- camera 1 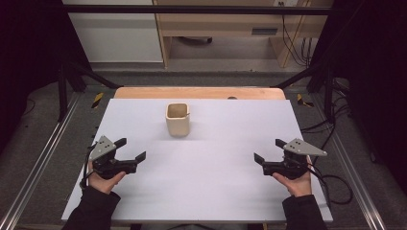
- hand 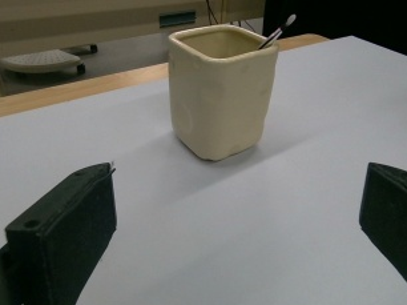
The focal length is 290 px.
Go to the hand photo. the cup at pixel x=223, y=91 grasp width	0.094 meters.
